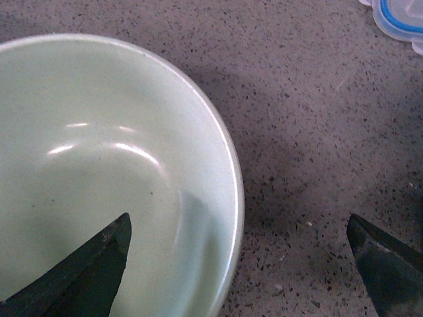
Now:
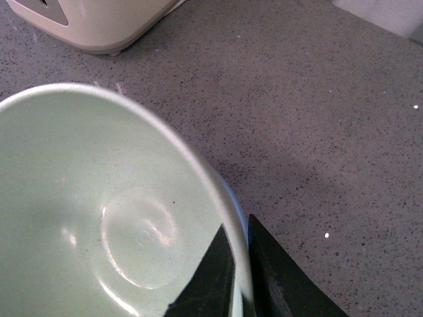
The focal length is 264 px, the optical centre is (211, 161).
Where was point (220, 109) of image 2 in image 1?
out of view
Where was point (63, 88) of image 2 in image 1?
moved
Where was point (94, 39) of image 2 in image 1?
out of view
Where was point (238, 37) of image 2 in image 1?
out of view
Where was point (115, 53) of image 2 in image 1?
out of view
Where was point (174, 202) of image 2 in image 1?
moved
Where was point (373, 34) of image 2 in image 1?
out of view
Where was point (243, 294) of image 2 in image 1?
moved
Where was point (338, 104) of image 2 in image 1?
out of view
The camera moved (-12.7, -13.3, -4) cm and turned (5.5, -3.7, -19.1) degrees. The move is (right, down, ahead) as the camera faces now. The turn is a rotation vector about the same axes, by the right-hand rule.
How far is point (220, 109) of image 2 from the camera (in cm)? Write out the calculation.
In image 1: out of view, so can't triangulate
Depth by eye ≈ 26.6 cm
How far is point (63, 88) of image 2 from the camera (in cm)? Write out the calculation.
In image 1: it moved, so can't triangulate
Depth by eye ≈ 9.6 cm
